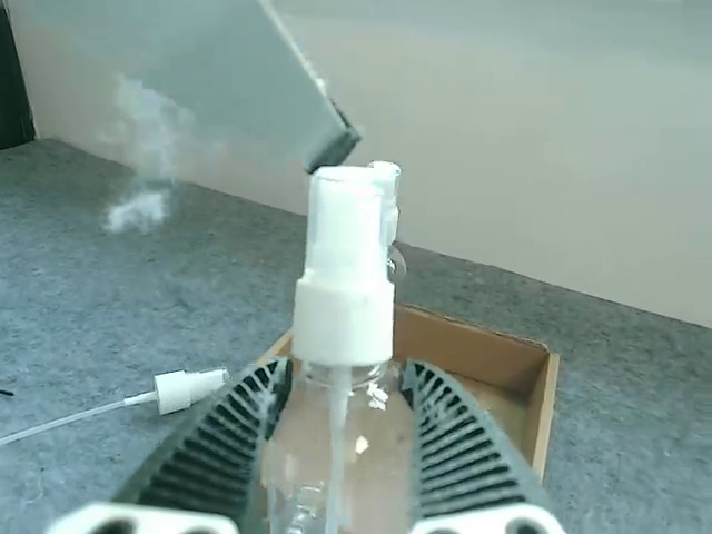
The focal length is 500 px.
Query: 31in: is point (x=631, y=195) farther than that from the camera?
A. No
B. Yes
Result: A.
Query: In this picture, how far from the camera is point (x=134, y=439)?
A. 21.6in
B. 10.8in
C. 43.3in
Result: B.
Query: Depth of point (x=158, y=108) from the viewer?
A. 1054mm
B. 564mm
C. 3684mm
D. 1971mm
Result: B.
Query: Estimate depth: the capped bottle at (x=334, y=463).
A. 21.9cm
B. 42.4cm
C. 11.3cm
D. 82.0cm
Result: C.
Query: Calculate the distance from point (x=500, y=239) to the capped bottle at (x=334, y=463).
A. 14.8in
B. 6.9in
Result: A.
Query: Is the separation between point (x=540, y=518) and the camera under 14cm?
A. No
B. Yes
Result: B.
